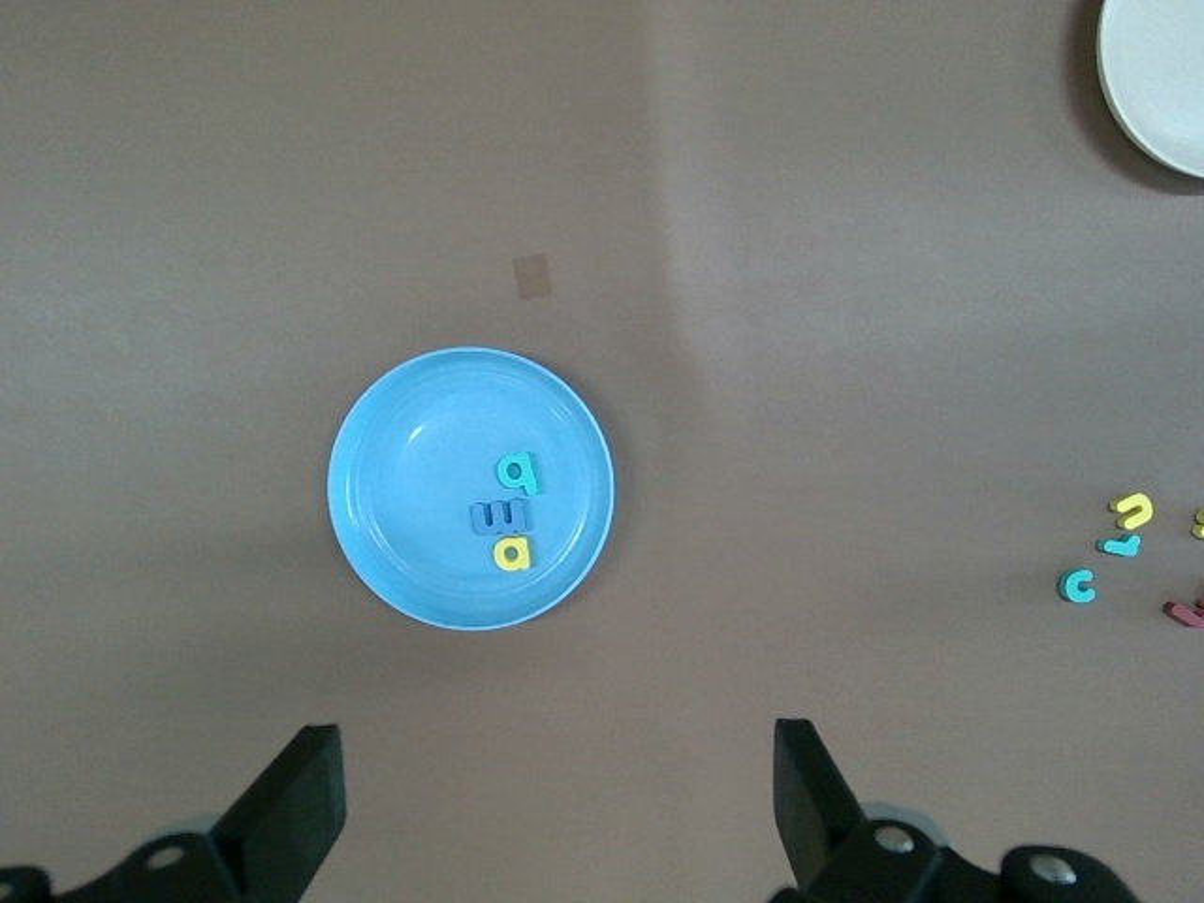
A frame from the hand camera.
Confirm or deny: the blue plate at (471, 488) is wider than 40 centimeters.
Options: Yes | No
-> No
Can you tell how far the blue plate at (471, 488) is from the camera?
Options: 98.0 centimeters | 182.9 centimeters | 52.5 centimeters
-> 52.5 centimeters
